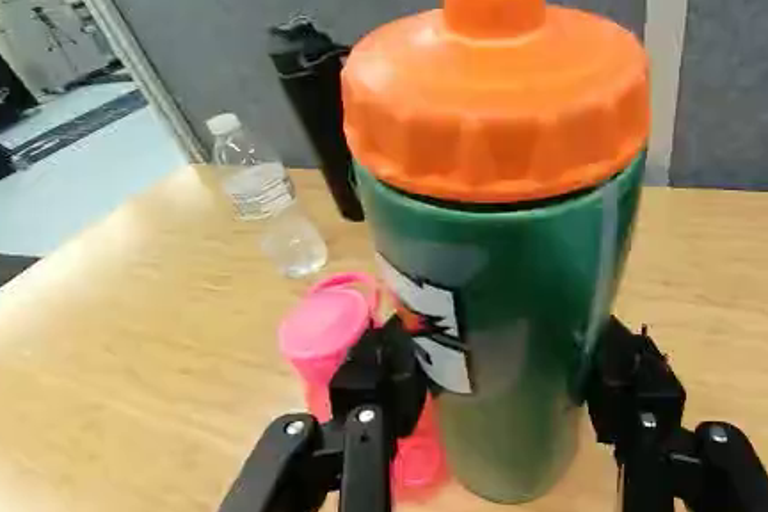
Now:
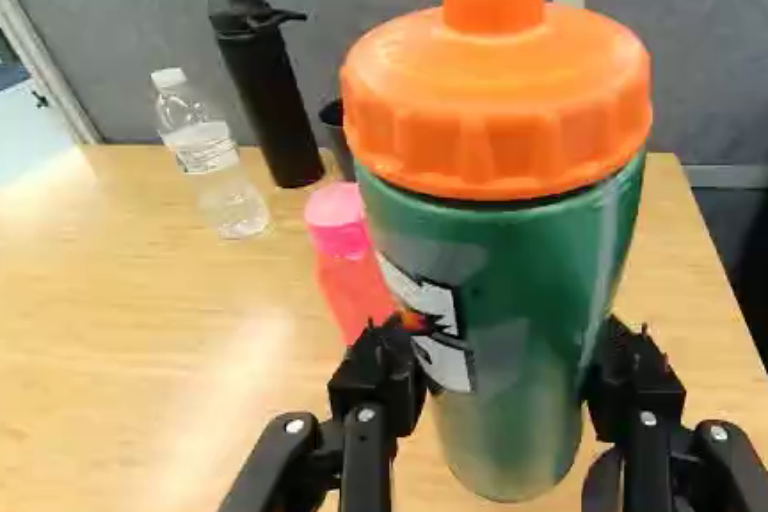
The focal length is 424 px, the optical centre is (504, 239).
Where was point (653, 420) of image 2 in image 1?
on the gripper
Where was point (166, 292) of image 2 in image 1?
[221, 338]
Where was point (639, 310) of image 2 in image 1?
hidden
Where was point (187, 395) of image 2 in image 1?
[212, 469]
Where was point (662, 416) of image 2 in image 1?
on the gripper
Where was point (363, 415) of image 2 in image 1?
on the gripper
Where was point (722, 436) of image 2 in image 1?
on the gripper
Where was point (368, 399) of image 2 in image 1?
on the gripper
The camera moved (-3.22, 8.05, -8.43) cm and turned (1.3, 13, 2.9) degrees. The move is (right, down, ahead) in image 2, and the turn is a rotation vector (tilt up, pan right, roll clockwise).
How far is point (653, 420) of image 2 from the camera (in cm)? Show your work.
Same point in image 1: it moves with the camera, so can't triangulate
Depth by eye ≈ 12.7 cm
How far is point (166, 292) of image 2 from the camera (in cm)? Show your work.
Same point in image 1: (221, 338)
Lens distortion: small
Without the rotation = (221, 338) rotated by (-1.3, -13, -2.9) degrees = (58, 391)
Parallax in x = 58 − 166 = -108 px
Pixels from centre = 58 − 504 = -446 px
Depth = (focal length × move right − pixels from centre × move ahead) / parallax = (424 × (-3.22) − (-446) × (-8.43)) / (-108) = (-1365.28 − 3759.78) / (-108) = -5125.06 / (-108) = 47.5 cm
